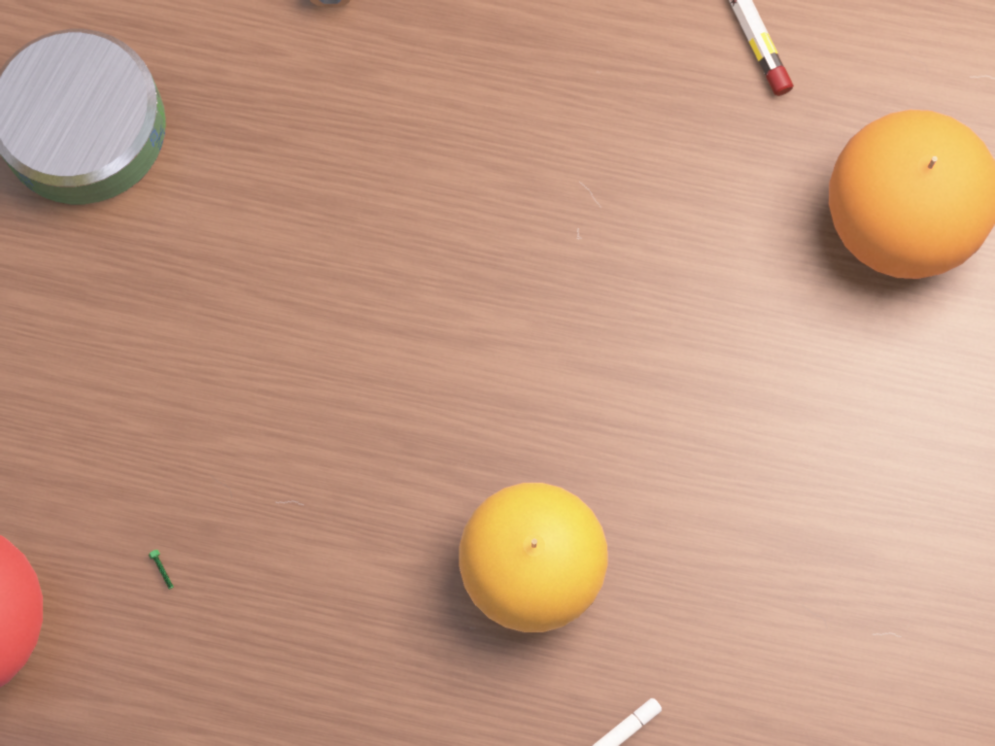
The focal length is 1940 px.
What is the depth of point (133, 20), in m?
1.02
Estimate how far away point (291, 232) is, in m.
0.98
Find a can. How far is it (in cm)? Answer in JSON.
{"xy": [79, 117], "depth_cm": 96.5}
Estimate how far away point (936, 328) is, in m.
0.97
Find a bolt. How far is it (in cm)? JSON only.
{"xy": [160, 567], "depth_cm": 93.8}
